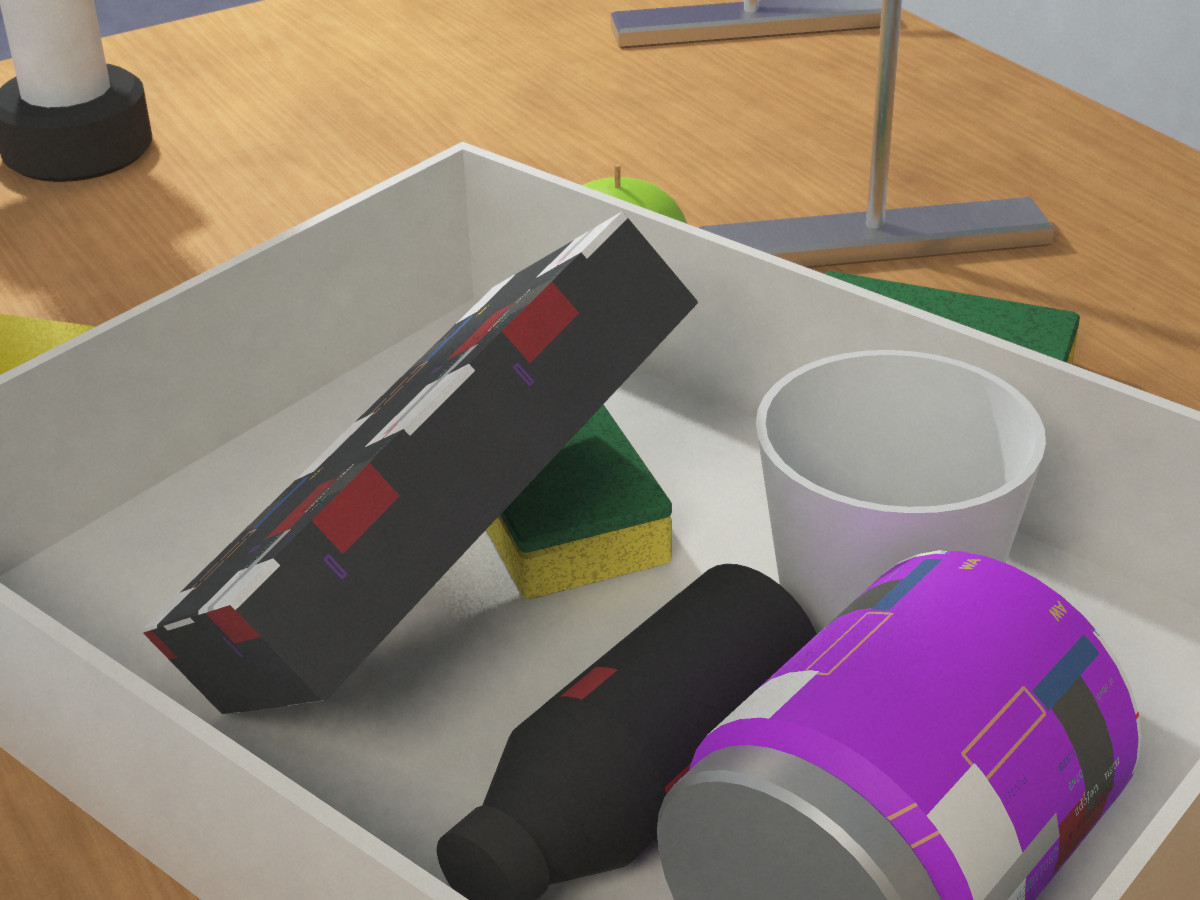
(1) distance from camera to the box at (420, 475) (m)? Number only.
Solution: 0.515
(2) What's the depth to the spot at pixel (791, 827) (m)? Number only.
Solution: 0.427
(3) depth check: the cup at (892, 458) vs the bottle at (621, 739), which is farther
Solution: cup
